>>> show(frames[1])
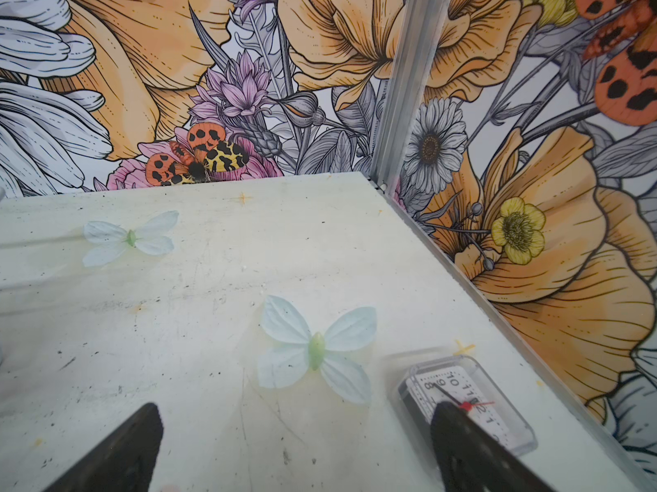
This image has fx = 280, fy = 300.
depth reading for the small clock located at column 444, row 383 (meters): 0.19
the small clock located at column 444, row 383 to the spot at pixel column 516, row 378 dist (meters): 0.08
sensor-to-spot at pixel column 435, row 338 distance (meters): 0.24
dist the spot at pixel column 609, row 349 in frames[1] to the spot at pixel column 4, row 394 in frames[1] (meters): 0.46
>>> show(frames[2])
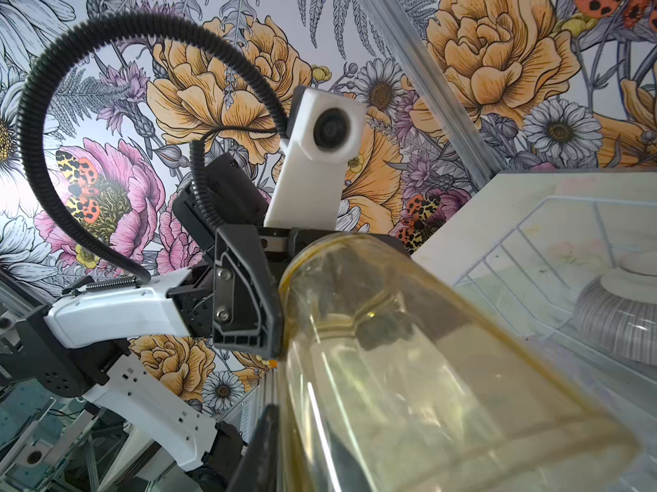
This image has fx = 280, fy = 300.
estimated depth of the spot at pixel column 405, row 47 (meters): 0.64
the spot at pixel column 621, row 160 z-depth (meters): 0.49
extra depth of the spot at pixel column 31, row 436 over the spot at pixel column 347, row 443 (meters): 0.43
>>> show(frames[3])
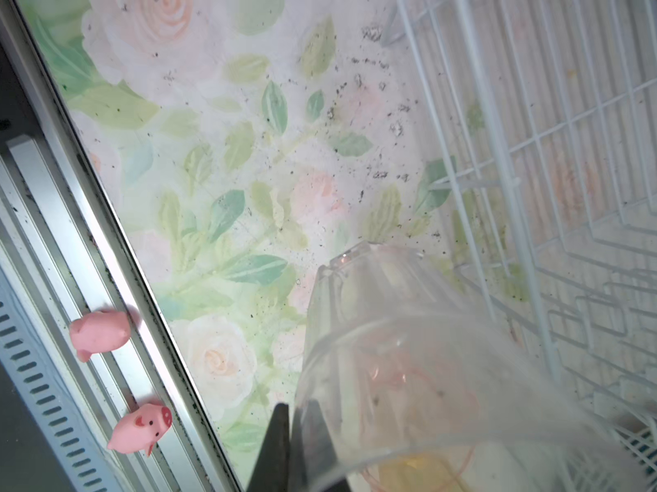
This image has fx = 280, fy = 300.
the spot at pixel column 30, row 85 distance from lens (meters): 0.19
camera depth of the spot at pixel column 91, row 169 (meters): 0.20
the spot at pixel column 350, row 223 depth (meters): 0.24
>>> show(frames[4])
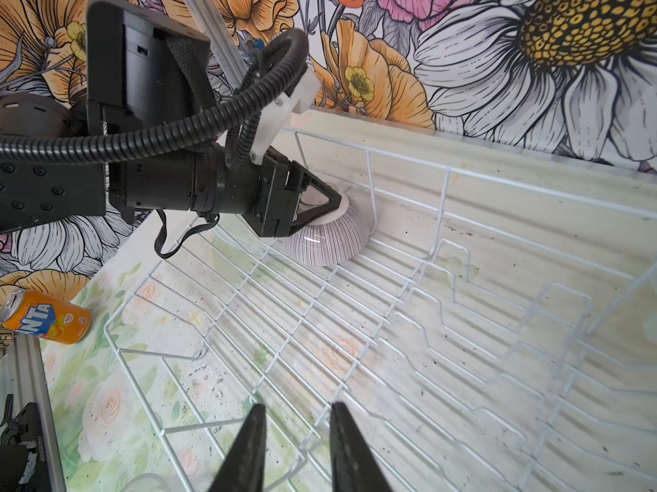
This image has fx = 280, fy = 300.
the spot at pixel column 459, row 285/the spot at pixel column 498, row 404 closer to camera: spot at pixel column 498, row 404
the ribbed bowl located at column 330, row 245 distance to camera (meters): 0.32
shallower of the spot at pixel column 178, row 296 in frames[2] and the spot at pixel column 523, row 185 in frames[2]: spot at pixel column 178, row 296 in frames[2]
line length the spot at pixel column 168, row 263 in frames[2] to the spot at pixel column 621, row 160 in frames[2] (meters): 0.88
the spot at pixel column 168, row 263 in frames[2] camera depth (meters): 0.65
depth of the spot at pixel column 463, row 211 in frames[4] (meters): 0.37
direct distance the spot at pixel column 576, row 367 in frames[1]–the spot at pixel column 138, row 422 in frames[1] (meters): 0.35
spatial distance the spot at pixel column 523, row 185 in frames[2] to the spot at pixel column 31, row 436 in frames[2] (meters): 1.12
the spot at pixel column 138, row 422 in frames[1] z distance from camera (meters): 0.07
